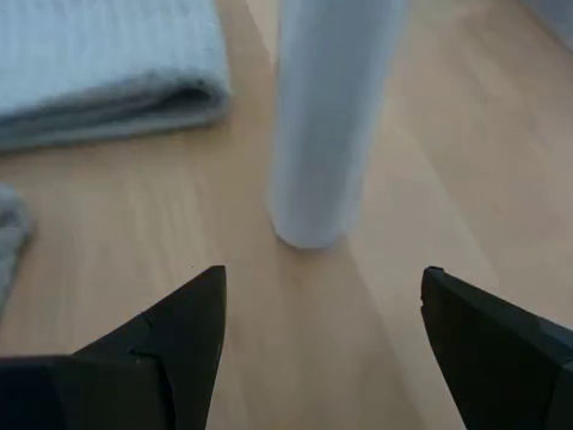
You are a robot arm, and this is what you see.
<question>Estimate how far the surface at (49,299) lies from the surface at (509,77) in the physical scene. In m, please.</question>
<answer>0.224</answer>
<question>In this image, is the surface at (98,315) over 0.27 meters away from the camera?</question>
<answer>No</answer>
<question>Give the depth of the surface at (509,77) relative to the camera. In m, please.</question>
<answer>0.194</answer>
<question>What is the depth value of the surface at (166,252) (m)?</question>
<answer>0.135</answer>
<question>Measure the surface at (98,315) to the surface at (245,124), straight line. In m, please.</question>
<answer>0.094</answer>
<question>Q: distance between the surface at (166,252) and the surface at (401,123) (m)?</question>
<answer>0.115</answer>
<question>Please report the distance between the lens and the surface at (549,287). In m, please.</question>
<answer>0.134</answer>
